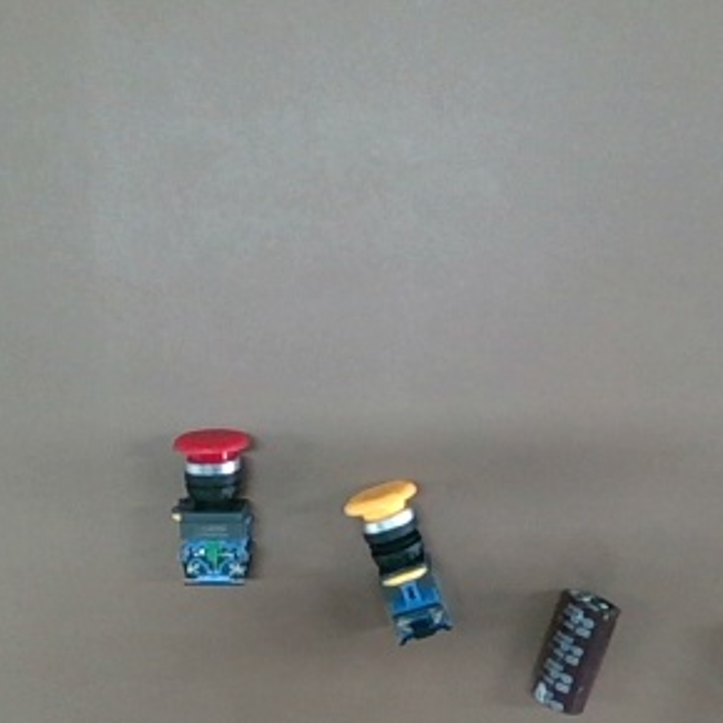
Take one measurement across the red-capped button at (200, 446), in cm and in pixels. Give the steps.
Actual span ≈ 3.9 cm
Edges: (173, 446), (250, 446)
Span in the image = 250 - 173 = 77 px
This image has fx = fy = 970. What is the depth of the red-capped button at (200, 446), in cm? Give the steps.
Distance from the camera = focal length · actual span / span in the image = 970 · 3.9 / 77 = 49.1 cm
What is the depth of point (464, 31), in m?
0.478
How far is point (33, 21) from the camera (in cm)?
47.8
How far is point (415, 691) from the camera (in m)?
0.544
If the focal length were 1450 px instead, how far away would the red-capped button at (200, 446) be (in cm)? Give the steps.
Distance from the camera = focal length · actual span / span in the image = 1450 · 3.9 / 77 = 73.4 cm
